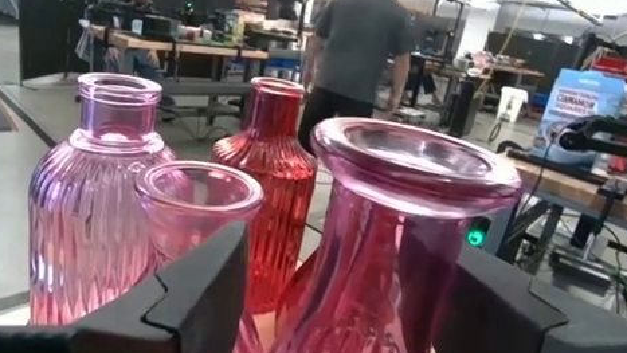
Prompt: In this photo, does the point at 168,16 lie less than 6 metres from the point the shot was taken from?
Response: yes

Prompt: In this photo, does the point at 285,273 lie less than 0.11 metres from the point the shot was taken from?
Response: no

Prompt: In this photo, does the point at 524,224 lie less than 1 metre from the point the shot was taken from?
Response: no

